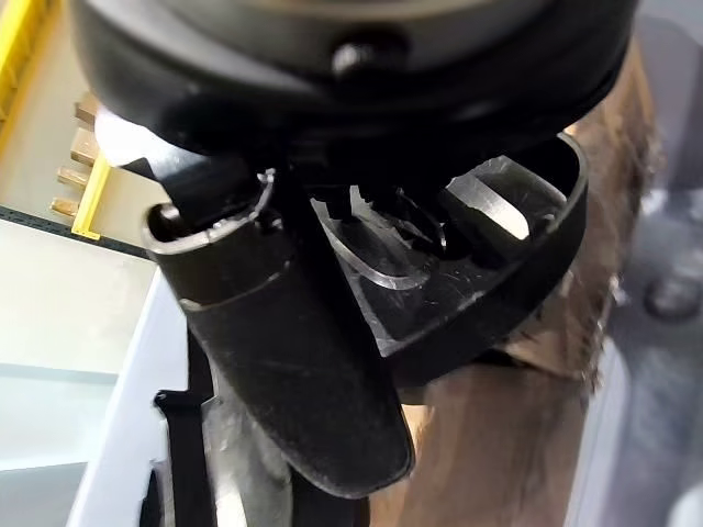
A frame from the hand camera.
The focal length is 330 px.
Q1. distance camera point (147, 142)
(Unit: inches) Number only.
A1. 2.4

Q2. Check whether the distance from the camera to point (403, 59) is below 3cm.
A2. no

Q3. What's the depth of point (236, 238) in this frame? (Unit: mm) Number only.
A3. 61

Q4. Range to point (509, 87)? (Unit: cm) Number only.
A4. 4.9

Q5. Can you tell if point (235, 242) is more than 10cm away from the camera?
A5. no

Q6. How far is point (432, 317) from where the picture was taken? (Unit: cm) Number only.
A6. 10.1

